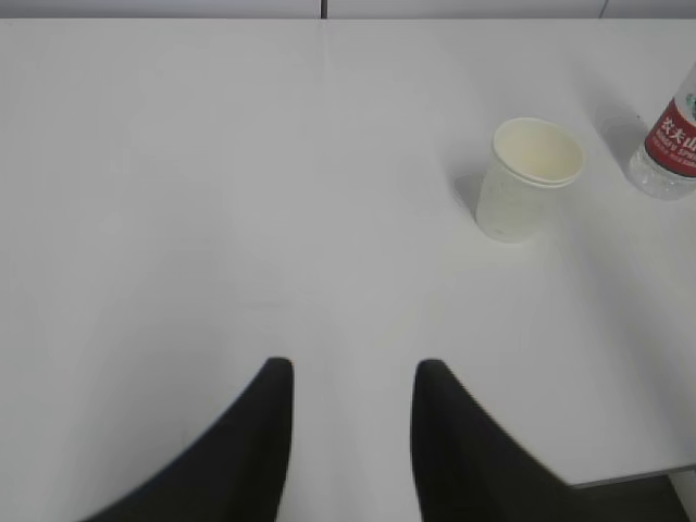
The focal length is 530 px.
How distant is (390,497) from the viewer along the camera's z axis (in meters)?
0.319

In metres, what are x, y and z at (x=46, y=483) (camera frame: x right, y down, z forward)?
(-0.173, 0.137, 0.308)

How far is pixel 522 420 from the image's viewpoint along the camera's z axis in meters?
0.355

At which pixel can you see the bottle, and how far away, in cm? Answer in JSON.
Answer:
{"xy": [670, 147], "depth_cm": 47.1}

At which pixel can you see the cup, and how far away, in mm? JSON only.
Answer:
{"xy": [526, 177], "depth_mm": 385}

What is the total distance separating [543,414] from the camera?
14.12 inches

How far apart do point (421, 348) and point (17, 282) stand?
29.7 centimetres

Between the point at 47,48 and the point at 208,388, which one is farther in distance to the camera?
the point at 47,48

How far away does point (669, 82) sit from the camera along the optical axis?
0.638m

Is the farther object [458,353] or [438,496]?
[458,353]

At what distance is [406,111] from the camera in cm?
56.5

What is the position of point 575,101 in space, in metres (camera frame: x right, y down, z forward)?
(0.253, -0.157, 0.598)

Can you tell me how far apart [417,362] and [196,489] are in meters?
0.318

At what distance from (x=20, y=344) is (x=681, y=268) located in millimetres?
509

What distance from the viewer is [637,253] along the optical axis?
45.9 cm

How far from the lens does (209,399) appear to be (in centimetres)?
34.8

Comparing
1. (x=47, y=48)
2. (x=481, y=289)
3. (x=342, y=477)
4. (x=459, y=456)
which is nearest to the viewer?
(x=459, y=456)

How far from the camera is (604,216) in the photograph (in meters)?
0.485

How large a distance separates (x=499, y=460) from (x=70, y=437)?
1.058 feet
